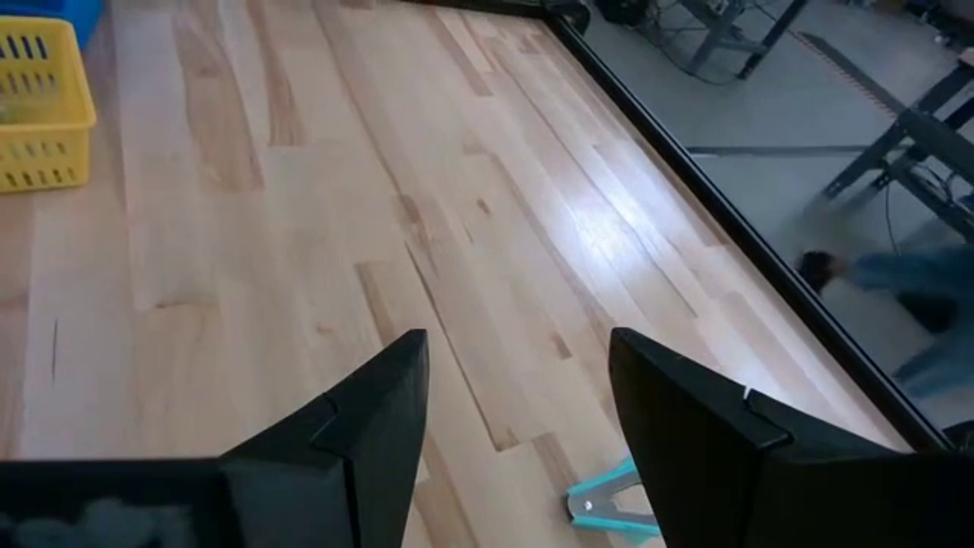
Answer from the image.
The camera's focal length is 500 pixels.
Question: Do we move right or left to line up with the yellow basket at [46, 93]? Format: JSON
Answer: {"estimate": "left"}

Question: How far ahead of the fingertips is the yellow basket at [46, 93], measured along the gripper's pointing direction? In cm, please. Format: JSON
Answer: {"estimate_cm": 27.2}

